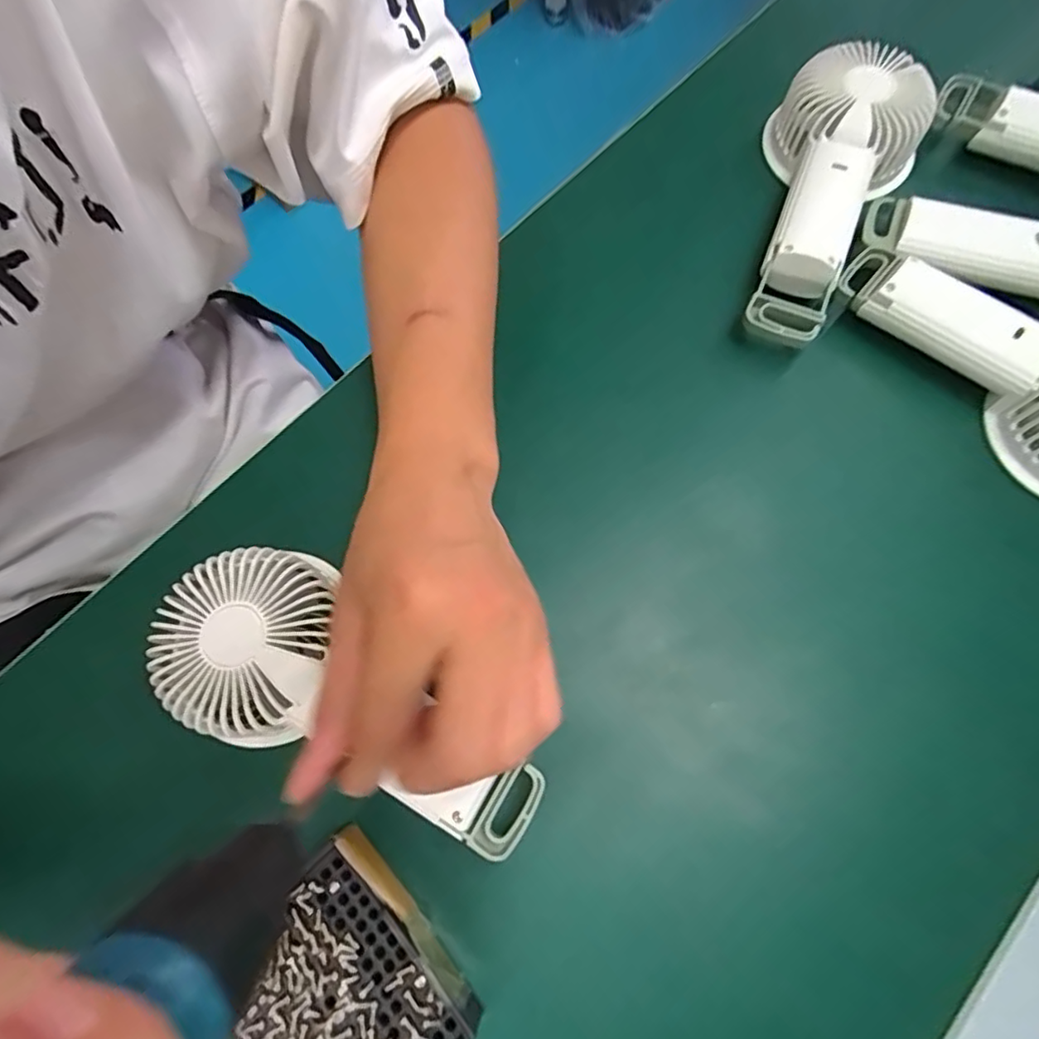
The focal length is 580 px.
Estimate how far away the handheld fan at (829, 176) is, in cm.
32.9
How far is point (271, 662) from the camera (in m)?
0.235
